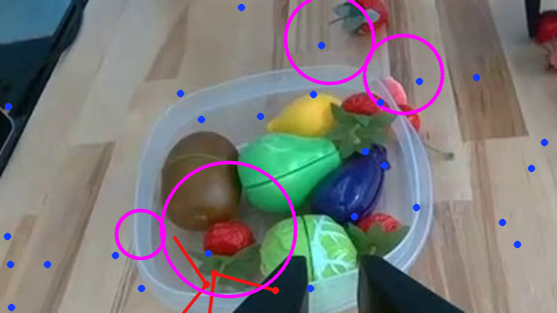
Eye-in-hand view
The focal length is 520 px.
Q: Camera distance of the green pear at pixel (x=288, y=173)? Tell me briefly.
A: The depth is 290 mm.
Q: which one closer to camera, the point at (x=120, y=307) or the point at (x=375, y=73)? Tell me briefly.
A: The point at (x=120, y=307) is closest.
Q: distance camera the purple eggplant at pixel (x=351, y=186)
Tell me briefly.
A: It's 284 mm away.
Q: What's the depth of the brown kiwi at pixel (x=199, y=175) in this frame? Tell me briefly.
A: Roughly 307 mm from the viewpoint.
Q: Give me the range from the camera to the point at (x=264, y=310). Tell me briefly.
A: The point at (x=264, y=310) sits about 78 mm away.
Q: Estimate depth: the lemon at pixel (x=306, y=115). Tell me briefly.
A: I'd estimate 314 mm.
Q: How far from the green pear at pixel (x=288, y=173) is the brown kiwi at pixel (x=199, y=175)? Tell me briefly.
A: roughly 55 mm
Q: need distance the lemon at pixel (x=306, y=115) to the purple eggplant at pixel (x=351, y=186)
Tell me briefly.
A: approx 56 mm
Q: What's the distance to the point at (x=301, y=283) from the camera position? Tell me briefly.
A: Estimated at 88 mm.
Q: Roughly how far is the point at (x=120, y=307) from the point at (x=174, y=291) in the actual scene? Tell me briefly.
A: The distance is about 52 mm.
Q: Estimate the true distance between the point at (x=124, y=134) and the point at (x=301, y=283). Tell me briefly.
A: Looks like 362 mm.
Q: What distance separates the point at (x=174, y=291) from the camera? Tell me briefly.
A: 291 mm from the camera.
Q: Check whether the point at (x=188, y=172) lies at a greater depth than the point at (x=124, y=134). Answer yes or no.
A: no
